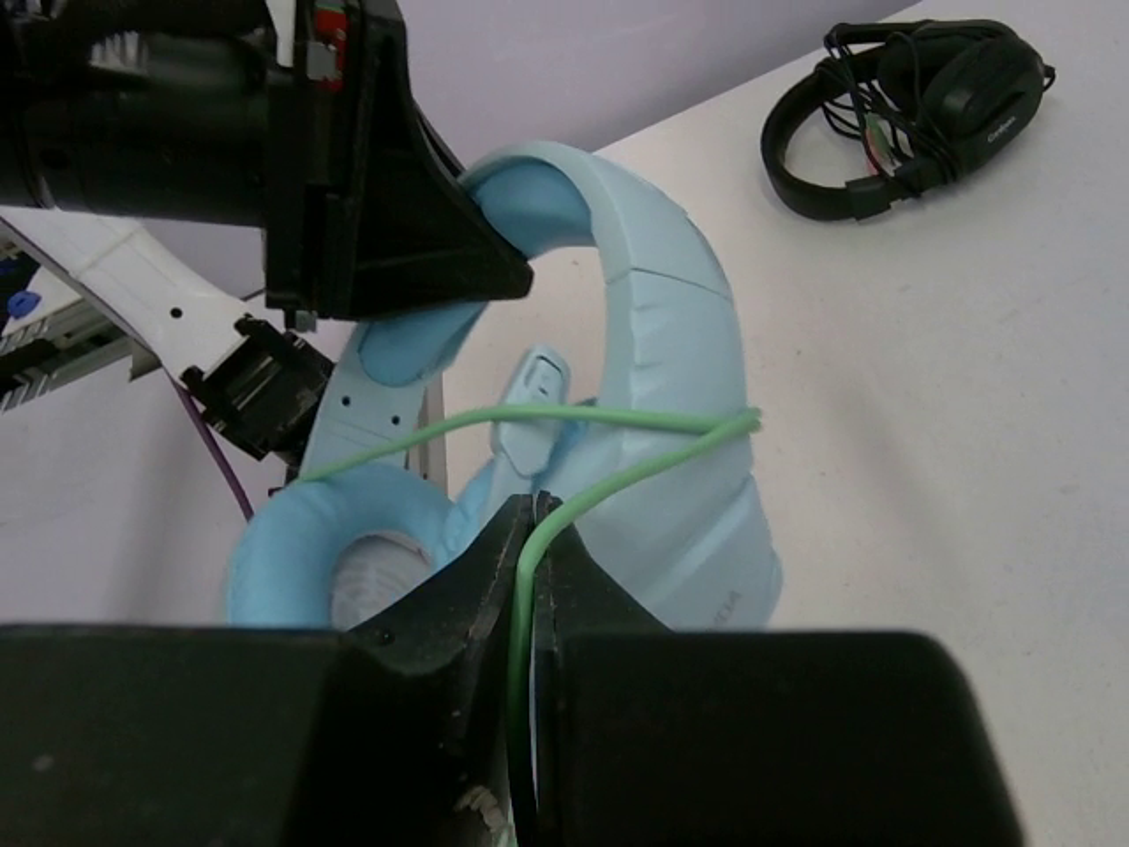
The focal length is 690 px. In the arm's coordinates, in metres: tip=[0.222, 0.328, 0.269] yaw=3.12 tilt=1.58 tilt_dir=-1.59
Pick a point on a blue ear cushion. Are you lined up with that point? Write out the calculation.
Blue ear cushion: pixel (284, 563)
Where the gripper would land, going straight down: (735, 780)
Gap right in the picture ≈ -0.095 m
Gap up in the picture ≈ 0.019 m
Picture right, in the arm's axes = (cos(yaw), sin(yaw)) = (cos(3.12), sin(3.12)) = (-1.000, 0.022)
Picture up, in the arm's axes = (-sin(yaw), cos(yaw)) = (-0.022, -1.000)
Move = gap right × picture right + gap up × picture up = -0.095 × (-1.000, 0.022) + 0.019 × (-0.022, -1.000) = (0.095, -0.021) m
New position = tip + move = (0.222, 0.328) + (0.095, -0.021) = (0.317, 0.307) m
Length of the move = √(0.095² + (-0.021)²) = 0.097 m
Lined up (within 0.02 m)? 0.097 ≥ 0.02, so no
